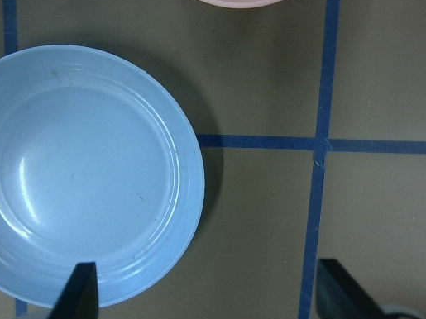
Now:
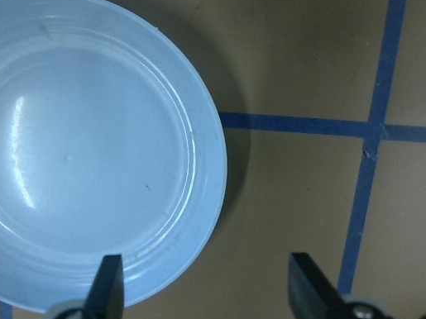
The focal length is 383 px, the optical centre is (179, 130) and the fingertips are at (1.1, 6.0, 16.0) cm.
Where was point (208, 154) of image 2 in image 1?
[189, 169]
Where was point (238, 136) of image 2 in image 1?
[213, 153]
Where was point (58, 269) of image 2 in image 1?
[67, 271]
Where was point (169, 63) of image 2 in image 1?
[155, 97]
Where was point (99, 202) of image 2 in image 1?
[102, 212]
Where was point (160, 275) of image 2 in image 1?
[153, 271]
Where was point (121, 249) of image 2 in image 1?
[120, 252]
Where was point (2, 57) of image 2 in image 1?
[21, 96]
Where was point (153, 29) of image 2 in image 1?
[142, 72]
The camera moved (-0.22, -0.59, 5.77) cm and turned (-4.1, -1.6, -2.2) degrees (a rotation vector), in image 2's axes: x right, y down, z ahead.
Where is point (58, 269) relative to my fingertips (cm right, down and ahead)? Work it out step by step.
Same point in image 1: (67, 271)
Lens distortion: small
With the camera's turn undone = (67, 271) rotated by (4.1, 1.6, 2.2) degrees = (76, 236)
Shift in y = 236 - 269 = -33 px
Pixels from centre = 236 - 130 = 106 px
Depth = (focal length * move down - pixels from centre * move ahead) / shift = (383 * (-0.59) - 106 * 5.77) / (-33) = (-225.97 - 611.62) / (-33) = -837.59 / (-33) = 25.4 cm
Right of the camera = (x - centre x) * depth / focal length = (58 - 179) * 25.4 / 383 = -8.0 cm
Down from the camera = (y - centre y) * depth / focal length = (269 - 130) * 25.4 / 383 = 9.2 cm
From the fingertips = (right, down, depth) - fingertips = (-8.0, 9.2, 25.4) - (1.1, 6.0, 16.0) = (-9.1, 3.2, 9.4) cm
Would the fingertips close on that exact spot? no
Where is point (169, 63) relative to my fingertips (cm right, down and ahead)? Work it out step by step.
Same point in image 1: (155, 97)
Lens distortion: small
With the camera's turn undone = (155, 97) rotated by (4.1, 1.6, 2.2) degrees = (167, 69)
Shift in y = 69 - 63 = 6 px, too small to triangulate
Depth by eye ≈ 21.6 cm
Right of the camera = (x - centre x) * depth / focal length = (169 - 179) * 21.6 / 383 = -0.6 cm
Down from the camera = (y - centre y) * depth / focal length = (63 - 130) * 21.6 / 383 = -3.8 cm
From the fingertips = (right, down, depth) - fingertips = (-0.6, -3.8, 21.6) - (1.1, 6.0, 16.0) = (-1.7, -9.8, 5.6) cm
Would the fingertips close on that exact spot? no
